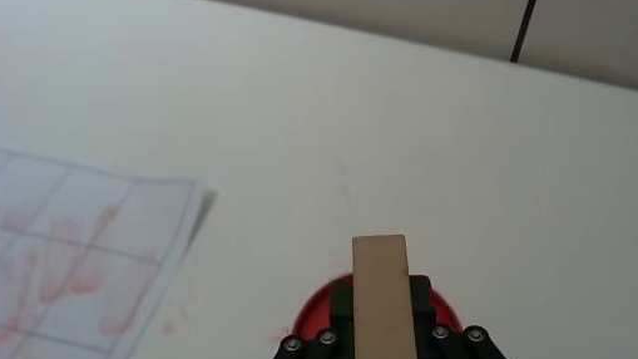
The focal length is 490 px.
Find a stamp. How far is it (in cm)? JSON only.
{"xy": [382, 296], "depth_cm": 14.8}
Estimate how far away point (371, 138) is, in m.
0.28
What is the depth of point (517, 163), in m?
0.28
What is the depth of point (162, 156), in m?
0.26
